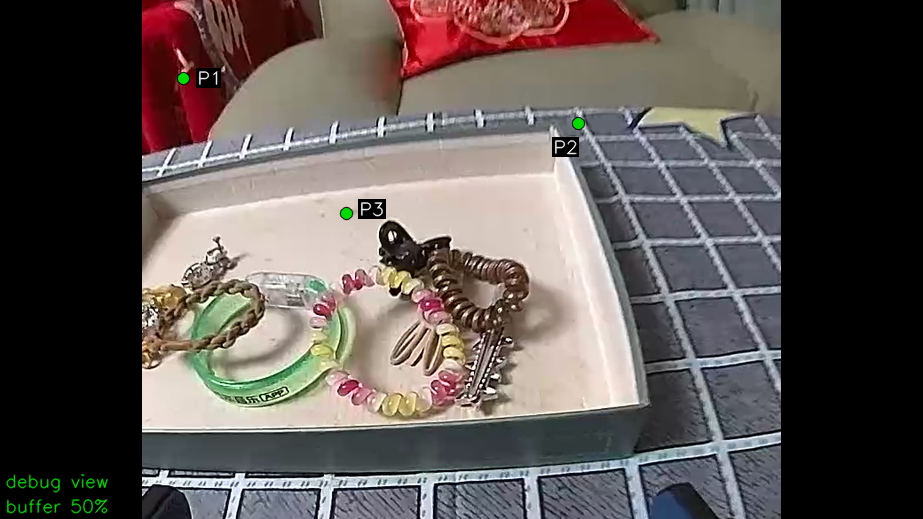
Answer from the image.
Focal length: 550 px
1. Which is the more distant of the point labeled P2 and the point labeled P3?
The point labeled P2.
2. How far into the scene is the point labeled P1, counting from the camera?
30.2 inches.
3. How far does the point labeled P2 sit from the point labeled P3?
7.7 inches.
